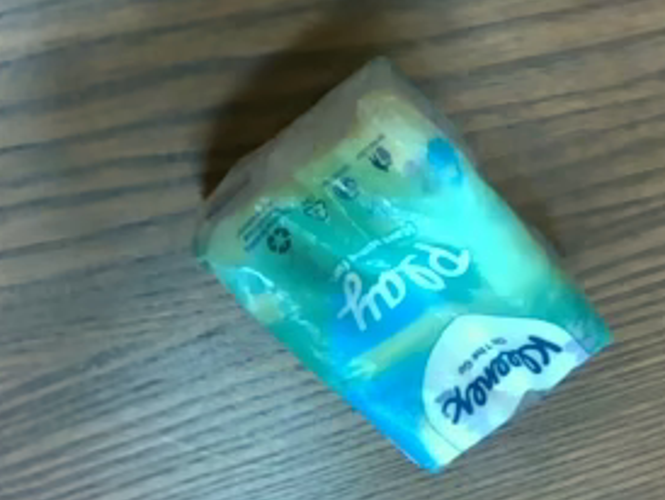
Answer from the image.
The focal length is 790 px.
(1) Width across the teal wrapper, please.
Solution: Best guess: 4.8 cm.
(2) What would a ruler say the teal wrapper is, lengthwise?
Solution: Maybe 7.2 cm.
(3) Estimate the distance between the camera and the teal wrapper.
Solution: Close to 14.3 cm.
